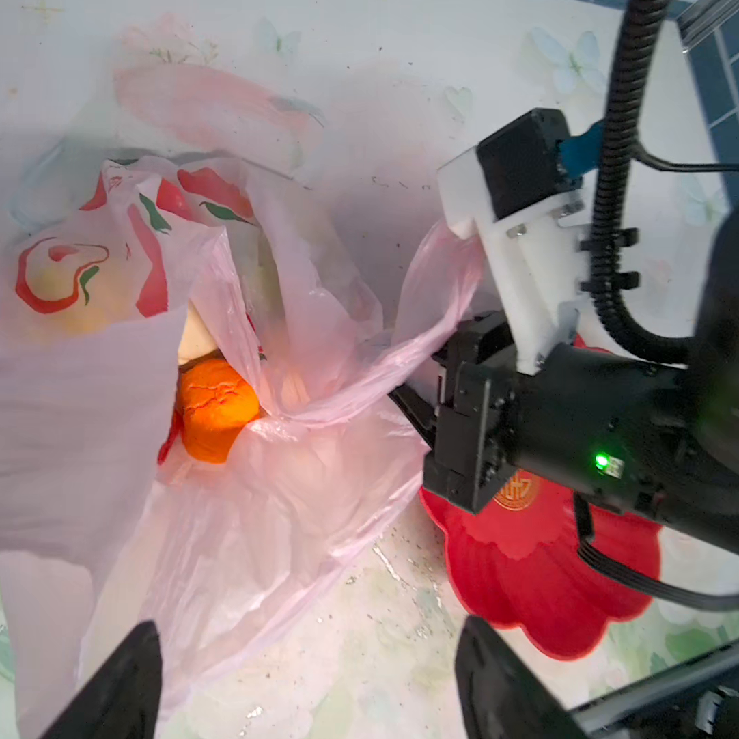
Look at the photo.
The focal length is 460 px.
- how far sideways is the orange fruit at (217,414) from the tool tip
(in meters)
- left 0.057 m
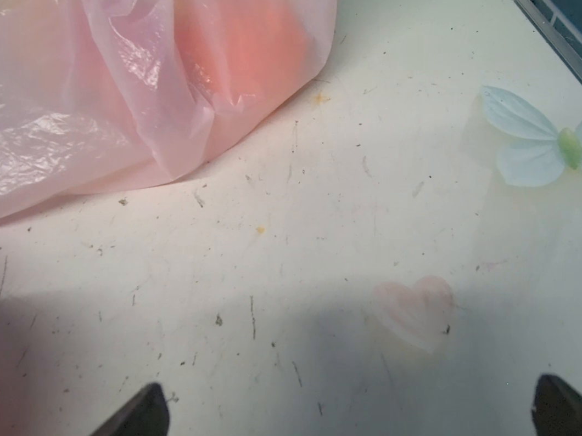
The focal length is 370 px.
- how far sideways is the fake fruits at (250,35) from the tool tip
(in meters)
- left 0.047 m
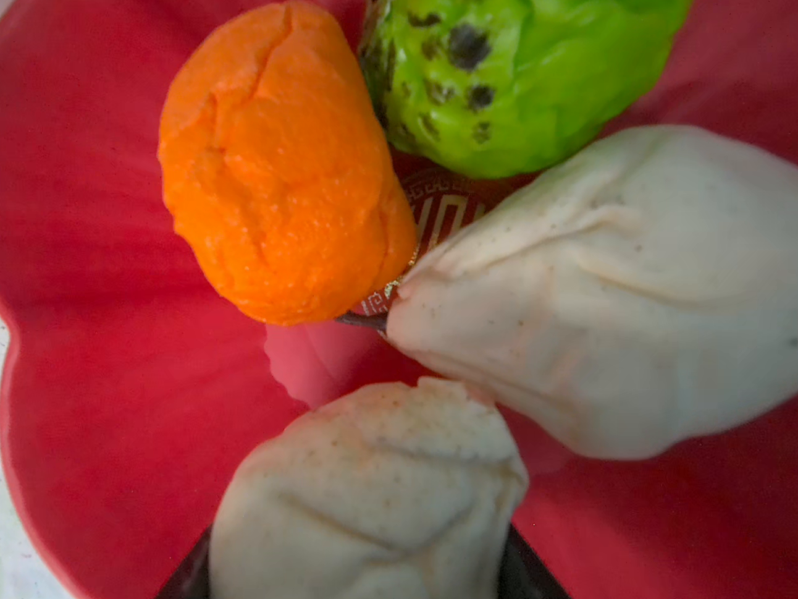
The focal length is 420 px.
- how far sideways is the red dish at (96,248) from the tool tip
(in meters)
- left 0.074 m
